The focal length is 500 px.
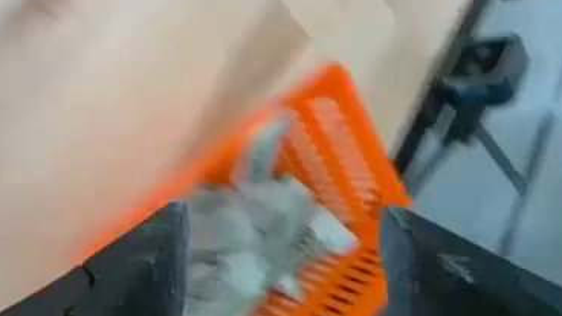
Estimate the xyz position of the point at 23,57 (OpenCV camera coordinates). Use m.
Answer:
(-0.109, -0.043, 0.200)

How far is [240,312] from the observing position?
248 mm

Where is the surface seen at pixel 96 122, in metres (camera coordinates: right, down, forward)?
(-0.084, -0.016, 0.220)

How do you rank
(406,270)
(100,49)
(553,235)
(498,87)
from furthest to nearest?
(553,235) > (498,87) > (100,49) > (406,270)

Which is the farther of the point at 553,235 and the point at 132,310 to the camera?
the point at 553,235

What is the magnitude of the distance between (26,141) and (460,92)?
0.27m

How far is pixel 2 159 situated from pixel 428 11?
0.30 meters

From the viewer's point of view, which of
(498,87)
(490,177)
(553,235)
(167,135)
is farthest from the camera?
(553,235)

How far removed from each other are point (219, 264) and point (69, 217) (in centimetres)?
7.2

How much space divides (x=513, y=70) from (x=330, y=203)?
0.16 meters

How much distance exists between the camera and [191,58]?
250 millimetres

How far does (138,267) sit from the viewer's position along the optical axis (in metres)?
0.07

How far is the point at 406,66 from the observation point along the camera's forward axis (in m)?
0.35

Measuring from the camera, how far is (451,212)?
176.8 cm

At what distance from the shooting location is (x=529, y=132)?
6.952 ft

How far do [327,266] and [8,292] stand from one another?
158 millimetres

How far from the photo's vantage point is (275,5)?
11.15 inches

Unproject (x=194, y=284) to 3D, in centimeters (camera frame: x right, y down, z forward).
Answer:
(-4.1, 5.9, 23.1)

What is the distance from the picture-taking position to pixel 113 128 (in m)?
0.22

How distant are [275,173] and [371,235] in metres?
0.06

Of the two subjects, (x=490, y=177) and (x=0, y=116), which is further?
(x=490, y=177)

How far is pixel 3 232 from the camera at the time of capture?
0.641ft

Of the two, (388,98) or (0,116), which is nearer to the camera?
(0,116)
